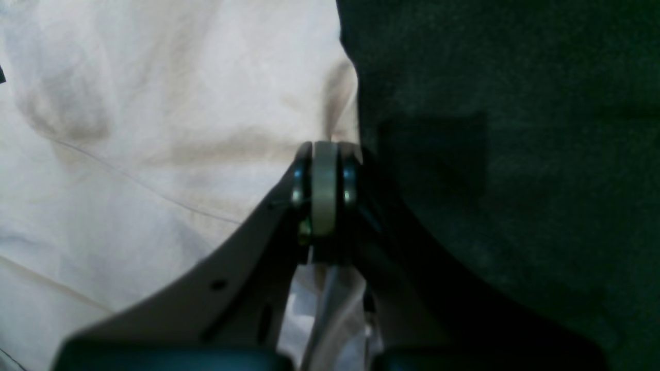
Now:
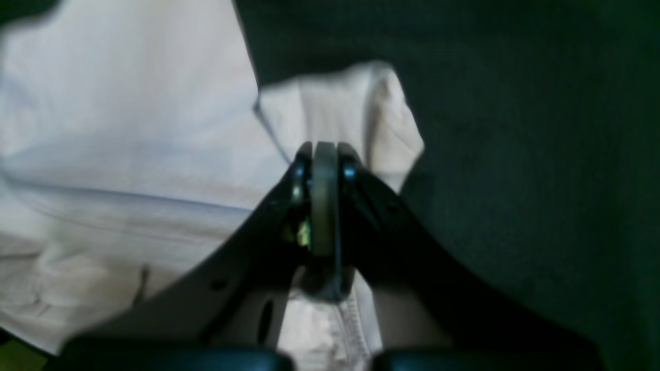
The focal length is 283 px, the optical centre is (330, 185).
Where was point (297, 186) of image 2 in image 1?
on the gripper
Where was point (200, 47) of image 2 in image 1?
[227, 183]
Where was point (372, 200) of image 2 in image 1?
on the gripper
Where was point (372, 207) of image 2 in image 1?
on the gripper
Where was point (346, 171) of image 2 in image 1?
on the gripper
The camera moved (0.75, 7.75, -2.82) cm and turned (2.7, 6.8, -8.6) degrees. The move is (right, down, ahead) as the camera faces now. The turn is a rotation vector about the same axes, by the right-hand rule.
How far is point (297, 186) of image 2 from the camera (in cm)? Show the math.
In image 1: it moves with the camera, so can't triangulate
Estimated depth ≈ 9.0 cm
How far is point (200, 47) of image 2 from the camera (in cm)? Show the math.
In image 1: (227, 183)
Lens distortion: small
With the camera's turn undone = (227, 183) rotated by (-2.7, -6.8, 8.6) degrees = (188, 178)
Disparity in y = 178 - 47 = 131 px
Pixels from centre = 178 - 185 = -7 px
Depth = (focal length * move down - pixels from centre * move ahead) / disparity = (283 * 7.75 - (-7) * (-2.82)) / 131 = (2193.25 - 19.74) / 131 = 2173.51 / 131 = 16.6 cm
